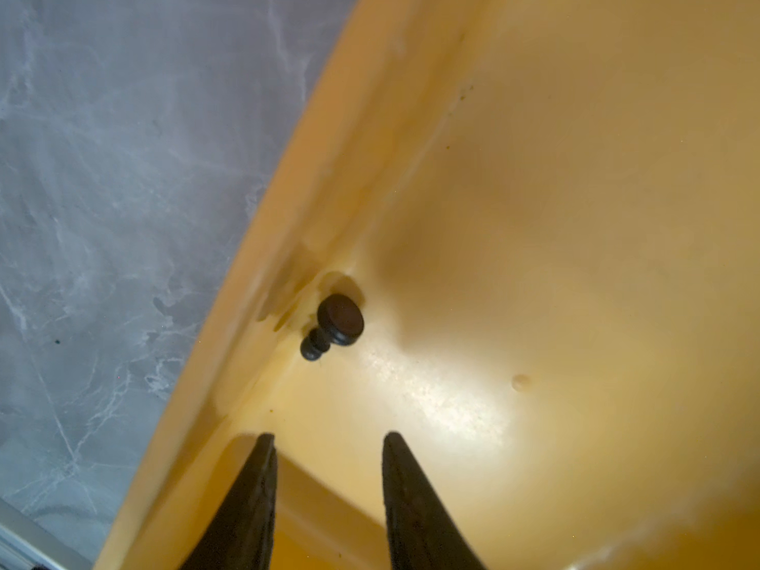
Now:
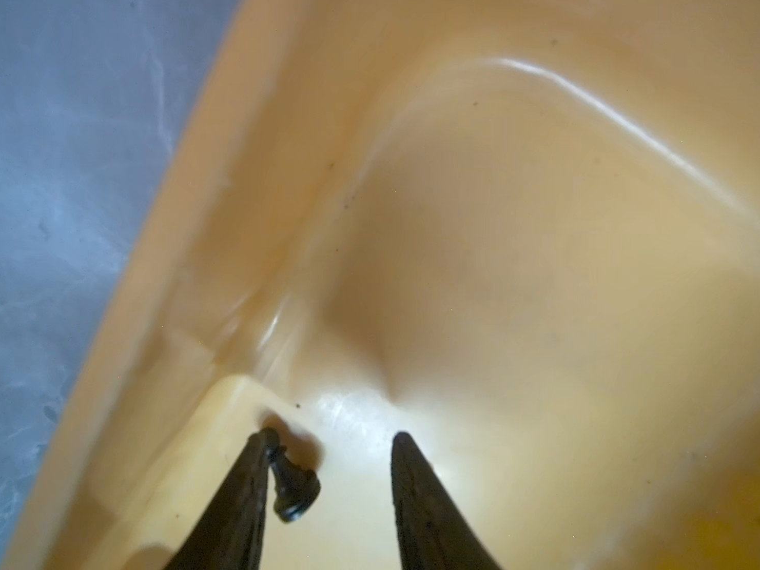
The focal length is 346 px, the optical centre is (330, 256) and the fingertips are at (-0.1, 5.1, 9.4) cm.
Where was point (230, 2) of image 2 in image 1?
out of view
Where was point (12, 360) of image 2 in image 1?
[127, 253]
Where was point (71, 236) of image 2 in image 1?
[181, 132]
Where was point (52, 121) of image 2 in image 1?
[167, 12]
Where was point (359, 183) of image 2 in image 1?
[481, 69]
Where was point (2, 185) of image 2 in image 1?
[122, 82]
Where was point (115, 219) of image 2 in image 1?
[221, 116]
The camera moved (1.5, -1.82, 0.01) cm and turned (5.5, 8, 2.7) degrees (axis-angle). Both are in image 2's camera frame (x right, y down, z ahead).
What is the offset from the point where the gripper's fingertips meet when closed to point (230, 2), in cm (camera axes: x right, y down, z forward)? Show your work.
Match in image 1: out of view, so can't triangulate
Depth ~ 8.8 cm
Right of the camera ~ -2.5 cm
Down from the camera ~ -6.1 cm
From the fingertips = (right, down, depth) - fingertips = (-2.5, -6.1, 8.8) - (-0.1, 5.1, 9.4) = (-2.4, -11.2, -0.6) cm
Between the fingers? no
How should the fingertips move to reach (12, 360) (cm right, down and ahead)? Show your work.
Match in image 1: (127, 253)
Lens distortion: small, but non-square pixels can throw off triangulation
Depth ~ 11.7 cm
Right of the camera ~ -10.8 cm
Down from the camera ~ 3.3 cm
From the fingertips = (right, down, depth) - fingertips = (-10.8, 3.3, 11.7) - (-0.1, 5.1, 9.4) = (-10.7, -1.8, 2.3) cm
Between the fingers? no
